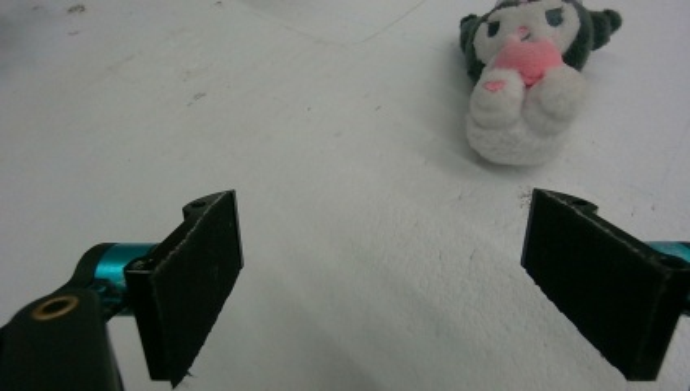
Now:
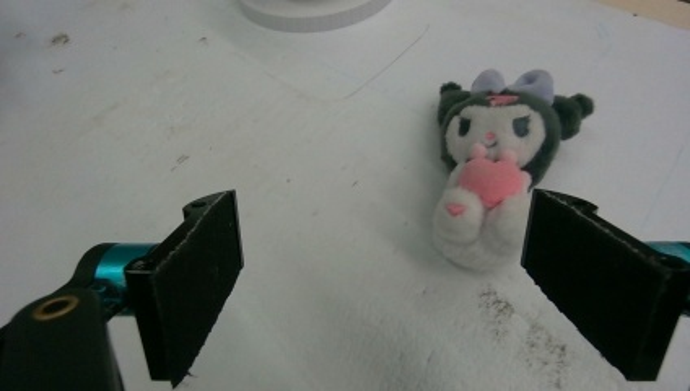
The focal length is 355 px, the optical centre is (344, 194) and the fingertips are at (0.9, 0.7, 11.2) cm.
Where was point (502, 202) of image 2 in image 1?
[543, 75]
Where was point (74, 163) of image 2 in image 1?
[87, 104]
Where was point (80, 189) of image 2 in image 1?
[93, 125]
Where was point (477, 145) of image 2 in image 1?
[510, 35]
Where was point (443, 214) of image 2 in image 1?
[481, 92]
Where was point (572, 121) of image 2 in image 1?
[602, 27]
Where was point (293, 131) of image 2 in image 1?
[312, 69]
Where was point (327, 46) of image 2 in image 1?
[343, 2]
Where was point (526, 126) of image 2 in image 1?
[560, 15]
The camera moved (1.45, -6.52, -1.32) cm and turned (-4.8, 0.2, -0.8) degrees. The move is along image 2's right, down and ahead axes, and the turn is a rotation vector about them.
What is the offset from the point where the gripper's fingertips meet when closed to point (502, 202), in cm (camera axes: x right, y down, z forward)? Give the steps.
In image 1: (543, 75)
Lens distortion: small
With the camera's turn undone = (543, 75) rotated by (4.8, -0.2, 0.8) degrees = (550, 44)
Shift in y = 44 - 202 = -158 px
Pixels from centre = 44 - 194 = -150 px
Depth = (focal length * move down - pixels from centre * move ahead) / shift = (355 * (-6.52) - (-150) * (-1.32)) / (-158) = (-2314.6 - 198) / (-158) = -2512.6 / (-158) = 15.9 cm
Right of the camera = (x - centre x) * depth / focal length = (502 - 344) * 15.9 / 355 = 7.1 cm
Down from the camera = (y - centre y) * depth / focal length = (202 - 194) * 15.9 / 355 = 0.4 cm
Offset = (right, down, depth) - fingertips = (7.1, 0.4, 15.9) - (0.9, 0.7, 11.2) = (6.2, -0.3, 4.7) cm
Would closing now pinch that exact spot? no
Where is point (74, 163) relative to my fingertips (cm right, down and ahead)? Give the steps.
In image 1: (87, 104)
Lens distortion: small
With the camera's turn undone = (87, 104) rotated by (4.8, -0.2, 0.8) degrees = (80, 68)
Shift in y = 68 - 163 = -95 px
Pixels from centre = 68 - 194 = -126 px
Depth = (focal length * move down - pixels from centre * move ahead) / shift = (355 * (-6.52) - (-126) * (-1.32)) / (-95) = (-2314.6 - 166.32) / (-95) = -2480.92 / (-95) = 26.1 cm
Right of the camera: about -20.1 cm
Down from the camera: about -2.3 cm
Offset = (right, down, depth) - fingertips = (-20.1, -2.3, 26.1) - (0.9, 0.7, 11.2) = (-21.0, -3.0, 14.9) cm
Would closing now pinch that exact spot? no
